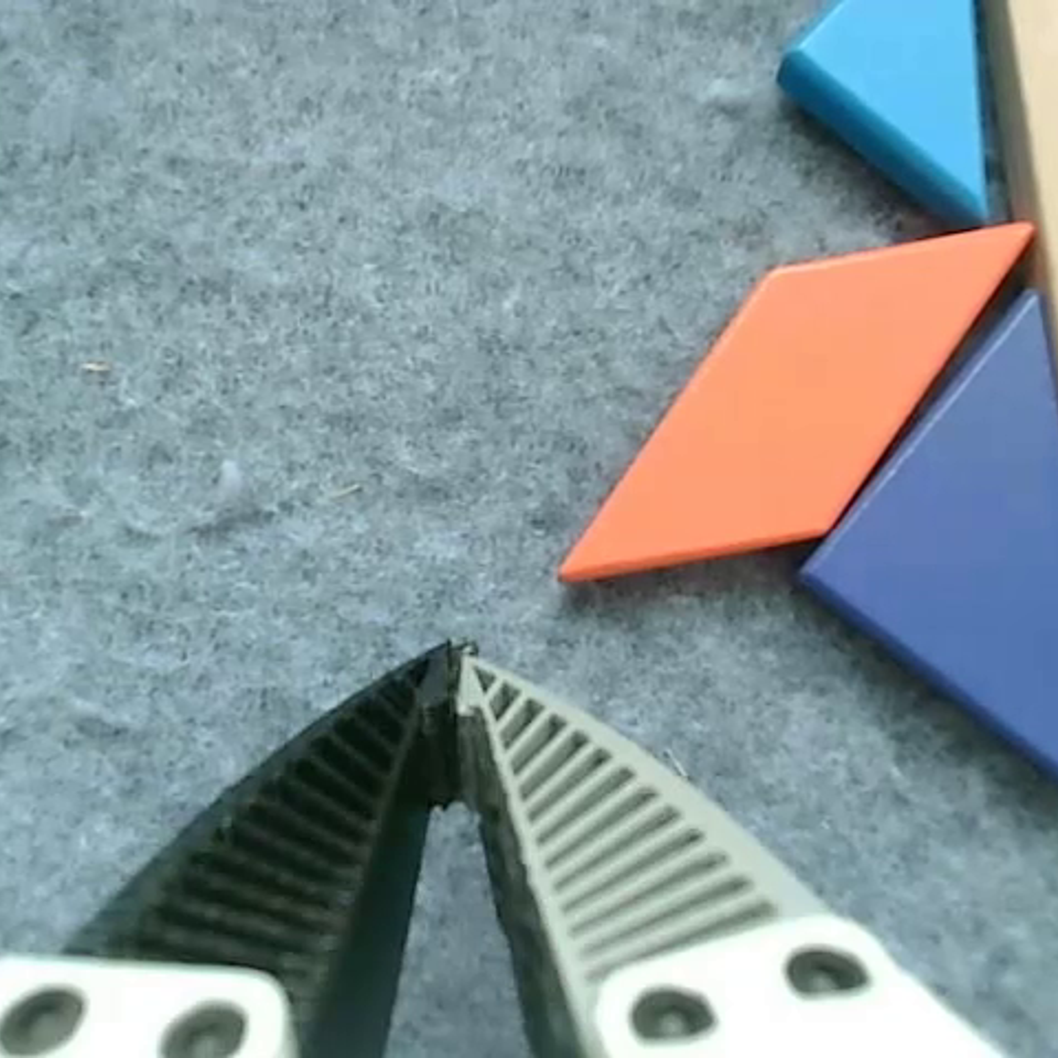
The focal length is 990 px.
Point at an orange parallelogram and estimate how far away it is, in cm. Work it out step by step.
Location: (801, 397)
Opposite edges: (715, 344), (879, 460)
Size in the image = √((879 - 715)² + (460 - 344)²) = 201 px
True size ≈ 2.5 cm
Distance = focal length · true size / size in the image = 990 · 2.5 / 201 = 12.3 cm
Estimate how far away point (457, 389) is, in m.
0.14
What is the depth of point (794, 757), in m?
0.13
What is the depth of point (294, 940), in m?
0.08
